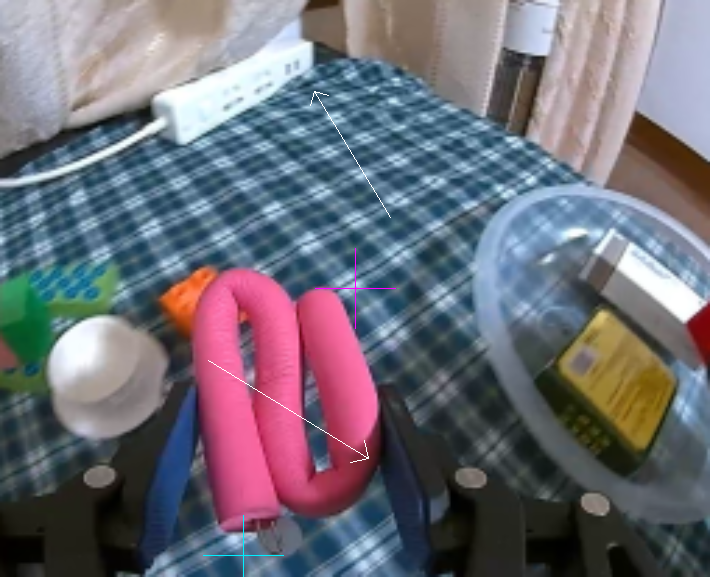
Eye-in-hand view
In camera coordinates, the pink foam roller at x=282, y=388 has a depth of 10.8 centimetres.
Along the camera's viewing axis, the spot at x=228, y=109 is 36.3 centimetres out.
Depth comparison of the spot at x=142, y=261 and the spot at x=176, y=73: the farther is the spot at x=176, y=73.
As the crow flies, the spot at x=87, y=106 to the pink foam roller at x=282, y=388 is 37.3 centimetres.
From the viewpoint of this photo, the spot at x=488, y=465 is 18.5 centimetres away.
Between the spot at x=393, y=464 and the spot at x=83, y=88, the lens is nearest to the spot at x=393, y=464.
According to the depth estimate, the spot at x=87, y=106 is 32.9 centimetres from the camera.
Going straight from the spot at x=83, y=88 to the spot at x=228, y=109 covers 14.3 centimetres.
